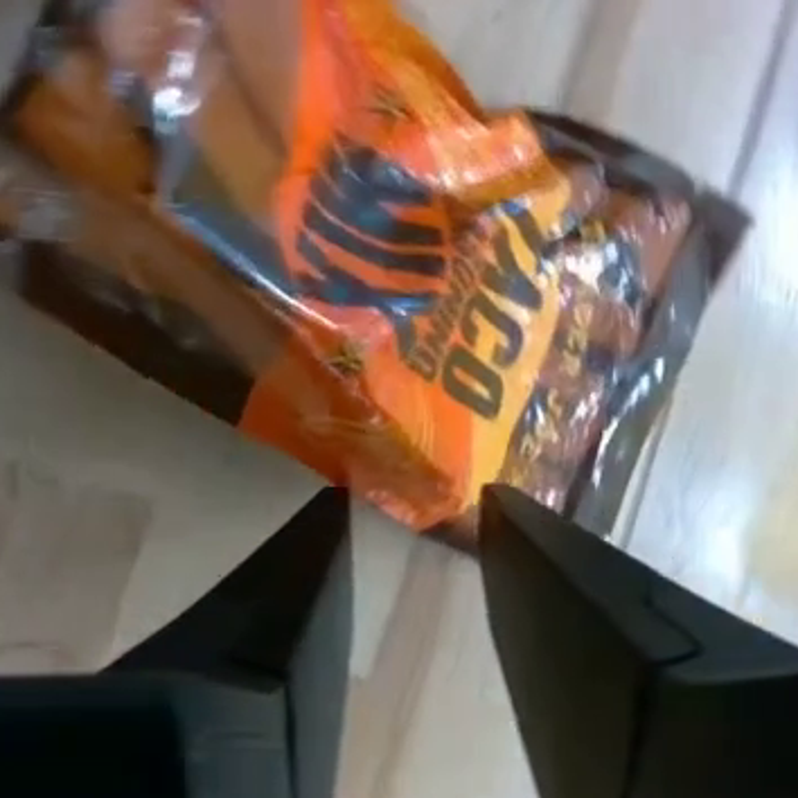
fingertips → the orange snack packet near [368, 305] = 35 mm
